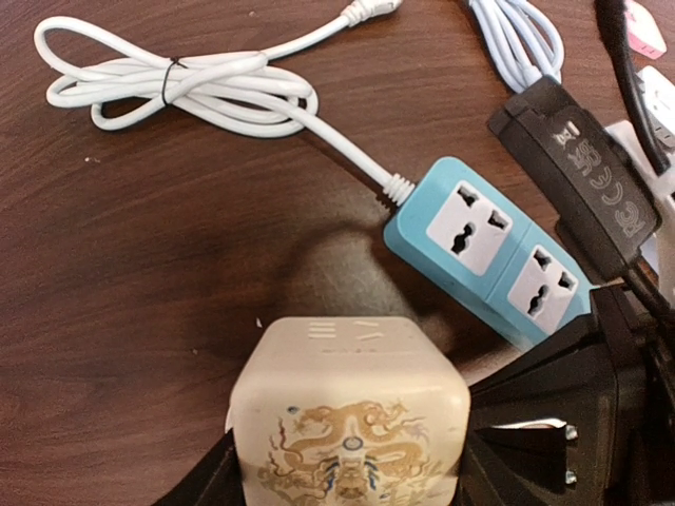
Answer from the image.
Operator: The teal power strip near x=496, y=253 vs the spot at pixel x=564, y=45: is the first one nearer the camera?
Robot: yes
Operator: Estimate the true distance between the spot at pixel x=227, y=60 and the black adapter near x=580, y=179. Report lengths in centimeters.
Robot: 18.0
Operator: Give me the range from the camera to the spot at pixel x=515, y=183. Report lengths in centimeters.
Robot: 19.2
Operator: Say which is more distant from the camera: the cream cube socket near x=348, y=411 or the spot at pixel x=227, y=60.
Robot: spot at pixel x=227, y=60
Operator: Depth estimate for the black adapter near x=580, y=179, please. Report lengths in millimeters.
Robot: 65
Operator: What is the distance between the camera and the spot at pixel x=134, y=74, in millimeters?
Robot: 158
